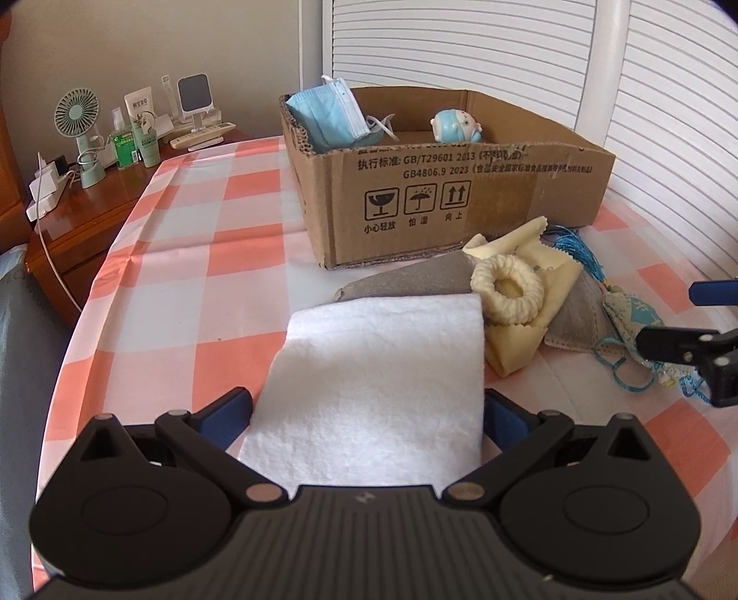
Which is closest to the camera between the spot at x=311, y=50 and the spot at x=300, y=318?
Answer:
The spot at x=300, y=318
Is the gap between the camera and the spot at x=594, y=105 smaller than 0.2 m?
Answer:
No
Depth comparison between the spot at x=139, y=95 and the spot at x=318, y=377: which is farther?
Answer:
The spot at x=139, y=95
